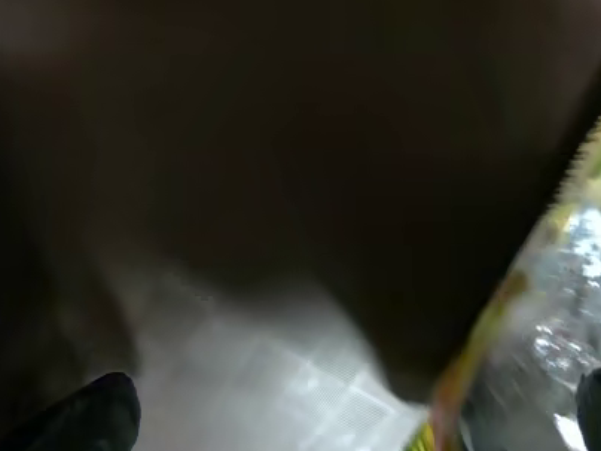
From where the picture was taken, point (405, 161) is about 97 mm away.
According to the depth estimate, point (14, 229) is 99 mm from the camera.
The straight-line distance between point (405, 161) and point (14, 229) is 77 mm.
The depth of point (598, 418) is 83 mm.
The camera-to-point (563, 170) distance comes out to 98 mm.
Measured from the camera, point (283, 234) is 100 mm away.
